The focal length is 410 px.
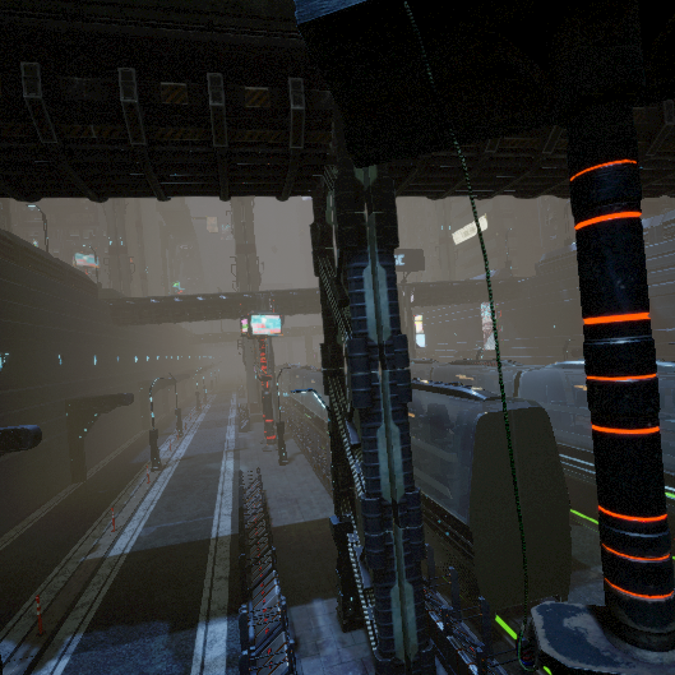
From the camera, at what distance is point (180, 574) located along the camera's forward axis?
12.3m

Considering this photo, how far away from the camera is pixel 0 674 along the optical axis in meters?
7.93

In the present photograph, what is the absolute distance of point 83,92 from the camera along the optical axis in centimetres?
637

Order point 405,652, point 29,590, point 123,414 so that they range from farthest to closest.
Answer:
point 123,414 > point 29,590 > point 405,652

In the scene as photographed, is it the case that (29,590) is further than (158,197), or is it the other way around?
(29,590)

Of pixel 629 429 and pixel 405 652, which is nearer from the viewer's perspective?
pixel 629 429

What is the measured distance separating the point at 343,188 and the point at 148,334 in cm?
4702

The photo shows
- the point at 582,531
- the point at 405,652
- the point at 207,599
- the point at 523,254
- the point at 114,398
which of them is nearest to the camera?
the point at 405,652

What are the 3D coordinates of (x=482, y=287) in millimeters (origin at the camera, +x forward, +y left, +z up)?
(41759, -14590, 4932)

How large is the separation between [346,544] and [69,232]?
78.6 meters

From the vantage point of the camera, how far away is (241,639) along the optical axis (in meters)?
8.13

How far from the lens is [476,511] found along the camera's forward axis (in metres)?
9.59

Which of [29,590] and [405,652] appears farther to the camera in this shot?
[29,590]

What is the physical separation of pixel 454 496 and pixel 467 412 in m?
2.94

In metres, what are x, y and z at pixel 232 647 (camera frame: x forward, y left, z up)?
(8.97, 2.38, -7.04)

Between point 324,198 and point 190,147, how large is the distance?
10.4 ft

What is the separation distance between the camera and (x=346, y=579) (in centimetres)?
928

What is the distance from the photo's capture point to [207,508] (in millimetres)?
17646

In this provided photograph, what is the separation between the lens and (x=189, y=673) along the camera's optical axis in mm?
8298

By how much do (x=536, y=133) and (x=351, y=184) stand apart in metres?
4.13

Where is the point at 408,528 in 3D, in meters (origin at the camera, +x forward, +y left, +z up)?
(7.68, -1.35, -3.65)

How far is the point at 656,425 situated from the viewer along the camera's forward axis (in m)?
1.86

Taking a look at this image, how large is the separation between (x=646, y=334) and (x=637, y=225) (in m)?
0.49
